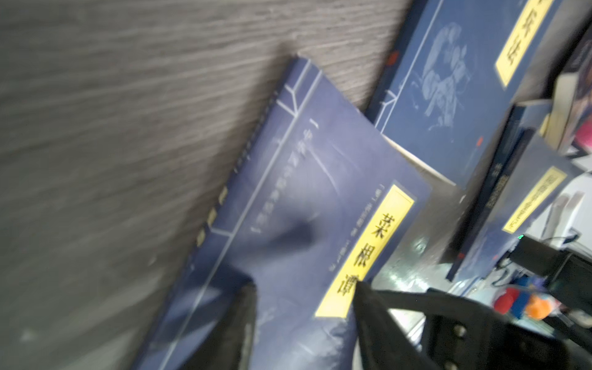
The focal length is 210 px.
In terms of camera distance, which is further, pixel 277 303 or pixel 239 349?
pixel 277 303

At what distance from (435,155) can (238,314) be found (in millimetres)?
141

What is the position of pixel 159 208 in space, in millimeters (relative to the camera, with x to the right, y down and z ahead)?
(-47, 7, 73)

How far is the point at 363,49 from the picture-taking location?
8.9 centimetres

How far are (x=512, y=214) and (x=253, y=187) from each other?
348mm

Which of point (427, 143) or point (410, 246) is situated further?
point (410, 246)

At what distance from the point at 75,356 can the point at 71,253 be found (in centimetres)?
4.0

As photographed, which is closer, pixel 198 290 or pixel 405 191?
pixel 198 290

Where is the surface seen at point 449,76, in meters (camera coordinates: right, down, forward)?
(0.085, -0.057, 0.111)

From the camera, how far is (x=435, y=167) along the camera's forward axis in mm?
142

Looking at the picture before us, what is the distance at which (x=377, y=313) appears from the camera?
0.074 meters

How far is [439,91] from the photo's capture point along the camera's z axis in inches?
4.42

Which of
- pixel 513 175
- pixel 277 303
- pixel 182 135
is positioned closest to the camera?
pixel 182 135

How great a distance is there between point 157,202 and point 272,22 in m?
0.068

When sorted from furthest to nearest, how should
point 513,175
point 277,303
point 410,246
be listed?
point 513,175 → point 410,246 → point 277,303

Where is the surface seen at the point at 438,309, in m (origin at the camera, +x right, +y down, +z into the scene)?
(0.091, 0.074, 0.132)

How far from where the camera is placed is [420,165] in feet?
0.462

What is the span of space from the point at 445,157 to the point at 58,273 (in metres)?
0.199

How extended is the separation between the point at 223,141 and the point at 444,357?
0.184 metres

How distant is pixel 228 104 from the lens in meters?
0.071

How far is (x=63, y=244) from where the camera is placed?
0.064m

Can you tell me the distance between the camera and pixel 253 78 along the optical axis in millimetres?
72

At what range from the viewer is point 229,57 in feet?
0.216
